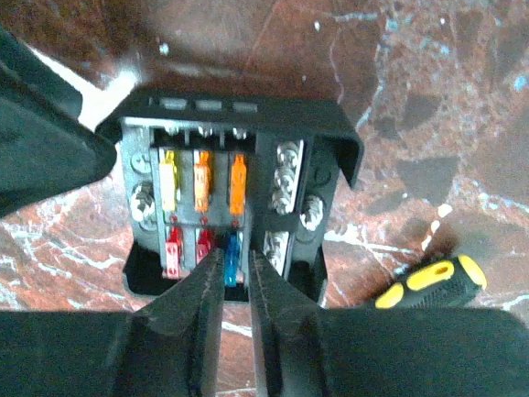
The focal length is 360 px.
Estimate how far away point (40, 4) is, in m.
0.123
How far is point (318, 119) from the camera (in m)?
0.119
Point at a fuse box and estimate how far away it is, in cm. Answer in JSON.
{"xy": [234, 174], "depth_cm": 12.6}
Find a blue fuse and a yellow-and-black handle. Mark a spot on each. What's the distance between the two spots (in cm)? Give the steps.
Blue fuse: pixel (232, 250), depth: about 15.0 cm
Yellow-and-black handle: pixel (448, 282), depth: about 16.5 cm
Offset in the image plane: about 10.1 cm
Depth offset = 16.5 - 15.0 = 1.5 cm
Distance = sqrt(offset in the image plane^2 + depth offset^2) = sqrt(10.1^2 + 1.5^2) = 10.2 cm
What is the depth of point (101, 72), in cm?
13.6
